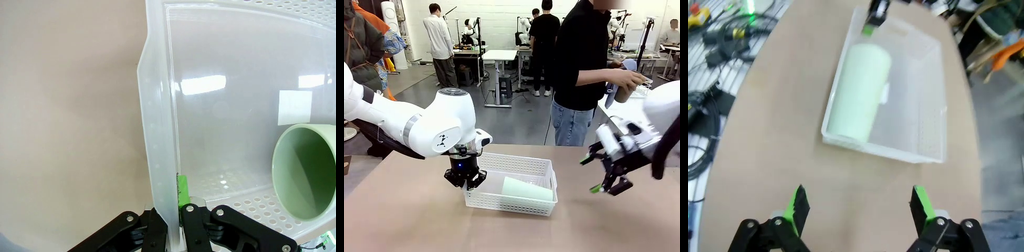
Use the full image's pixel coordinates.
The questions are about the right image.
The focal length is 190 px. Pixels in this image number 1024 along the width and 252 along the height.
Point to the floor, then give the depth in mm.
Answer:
[999,152], 1846 mm

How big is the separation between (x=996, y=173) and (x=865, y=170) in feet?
6.953

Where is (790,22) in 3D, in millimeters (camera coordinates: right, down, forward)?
(-162, -271, 390)

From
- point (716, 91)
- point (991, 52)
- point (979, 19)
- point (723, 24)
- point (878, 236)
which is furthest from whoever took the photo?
point (991, 52)

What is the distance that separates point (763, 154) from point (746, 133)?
0.049 m

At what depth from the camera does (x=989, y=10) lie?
41.17 inches

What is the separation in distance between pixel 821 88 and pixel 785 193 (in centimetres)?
20.3

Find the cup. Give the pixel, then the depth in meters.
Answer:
(860, 93), 0.280 meters

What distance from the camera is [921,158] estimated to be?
0.294m

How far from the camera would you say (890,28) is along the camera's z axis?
1.249 ft

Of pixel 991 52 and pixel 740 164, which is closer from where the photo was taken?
pixel 740 164

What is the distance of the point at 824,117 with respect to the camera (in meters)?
0.261

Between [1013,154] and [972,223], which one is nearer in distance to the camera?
[972,223]

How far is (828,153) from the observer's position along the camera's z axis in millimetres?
320

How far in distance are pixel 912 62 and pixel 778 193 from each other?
1.435 feet

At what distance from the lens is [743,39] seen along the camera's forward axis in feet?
1.559

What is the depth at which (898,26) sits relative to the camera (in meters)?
0.367

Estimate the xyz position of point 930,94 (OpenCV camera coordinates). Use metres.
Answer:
(0.160, -0.086, 0.388)

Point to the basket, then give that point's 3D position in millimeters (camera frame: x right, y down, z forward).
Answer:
(927,104), at (154, -64, 397)

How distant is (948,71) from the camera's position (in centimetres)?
52.4
